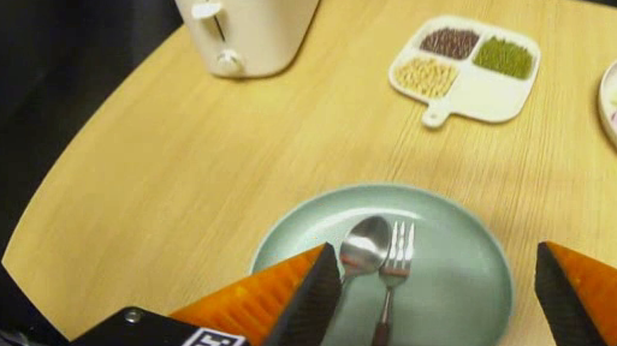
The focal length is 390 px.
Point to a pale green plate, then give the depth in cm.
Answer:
[444,304], 28.5 cm

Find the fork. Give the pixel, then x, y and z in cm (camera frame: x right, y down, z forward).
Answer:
[386,316], at (5.1, 13.2, 29.1)

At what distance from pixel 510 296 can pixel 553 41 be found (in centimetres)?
40.6

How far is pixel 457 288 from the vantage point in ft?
0.946

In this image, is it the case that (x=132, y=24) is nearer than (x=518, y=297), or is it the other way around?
(x=518, y=297)

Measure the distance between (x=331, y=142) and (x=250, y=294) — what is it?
30.3 cm

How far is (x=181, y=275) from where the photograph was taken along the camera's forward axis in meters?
0.360

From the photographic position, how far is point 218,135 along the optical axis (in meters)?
0.451

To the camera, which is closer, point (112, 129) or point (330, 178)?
point (330, 178)

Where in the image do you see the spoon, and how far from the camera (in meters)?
(363, 246), 0.321 meters

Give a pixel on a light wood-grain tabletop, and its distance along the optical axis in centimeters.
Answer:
(179, 172), 42.9 centimeters

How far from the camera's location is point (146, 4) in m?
0.843

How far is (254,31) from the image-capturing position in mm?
406

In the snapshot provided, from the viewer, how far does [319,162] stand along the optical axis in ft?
1.310

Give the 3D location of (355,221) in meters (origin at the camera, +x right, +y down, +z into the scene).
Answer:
(0.039, 0.049, 0.342)

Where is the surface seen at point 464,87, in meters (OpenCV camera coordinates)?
(0.169, -0.106, 0.395)

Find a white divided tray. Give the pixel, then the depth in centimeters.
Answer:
[466, 71], 40.8 centimeters

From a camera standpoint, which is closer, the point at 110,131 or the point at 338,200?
the point at 338,200

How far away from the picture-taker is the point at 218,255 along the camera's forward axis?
1.195ft

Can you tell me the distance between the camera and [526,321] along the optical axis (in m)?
0.263

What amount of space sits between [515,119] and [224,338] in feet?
1.267

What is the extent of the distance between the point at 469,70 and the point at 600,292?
0.379 m
